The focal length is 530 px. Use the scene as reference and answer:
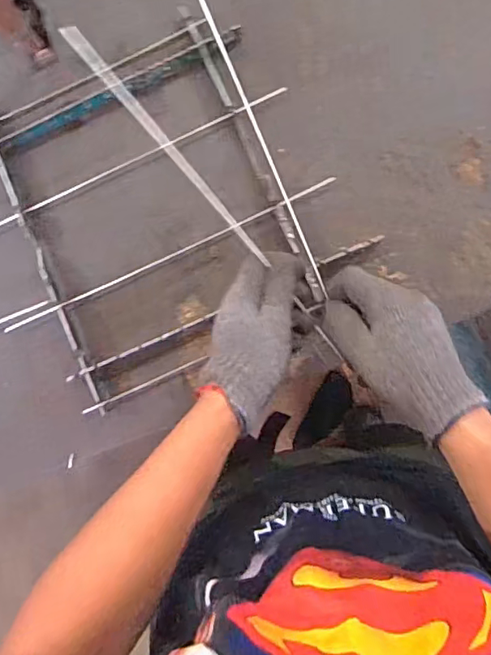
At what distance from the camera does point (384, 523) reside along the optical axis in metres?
0.41

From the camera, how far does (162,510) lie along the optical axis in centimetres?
39.6

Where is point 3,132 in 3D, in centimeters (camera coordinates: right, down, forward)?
(-27.2, -22.0, 58.7)

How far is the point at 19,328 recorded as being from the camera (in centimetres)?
59.6

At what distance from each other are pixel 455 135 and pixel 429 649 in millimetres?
481

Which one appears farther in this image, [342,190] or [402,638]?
[342,190]

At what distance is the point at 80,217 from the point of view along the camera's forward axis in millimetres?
587

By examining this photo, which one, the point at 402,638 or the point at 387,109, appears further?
the point at 387,109

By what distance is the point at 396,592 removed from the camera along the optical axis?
327 millimetres

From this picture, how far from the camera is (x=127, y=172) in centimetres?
58.0

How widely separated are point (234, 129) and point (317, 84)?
107 millimetres

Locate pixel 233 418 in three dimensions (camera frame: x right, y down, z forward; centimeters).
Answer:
(-0.9, 7.1, 42.5)

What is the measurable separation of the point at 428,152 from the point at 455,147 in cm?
2.9

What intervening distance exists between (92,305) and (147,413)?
13.2 cm

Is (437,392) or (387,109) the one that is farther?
(387,109)

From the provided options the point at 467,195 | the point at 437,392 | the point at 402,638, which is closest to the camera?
the point at 402,638

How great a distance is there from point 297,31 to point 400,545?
1.721 ft

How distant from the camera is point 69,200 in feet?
1.92

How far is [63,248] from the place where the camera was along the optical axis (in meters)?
0.59

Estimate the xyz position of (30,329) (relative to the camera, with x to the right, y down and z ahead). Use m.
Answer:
(-0.240, 0.001, 0.597)

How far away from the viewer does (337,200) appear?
22.34 inches

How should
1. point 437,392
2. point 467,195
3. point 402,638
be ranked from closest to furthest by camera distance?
point 402,638, point 437,392, point 467,195

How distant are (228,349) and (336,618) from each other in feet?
0.69
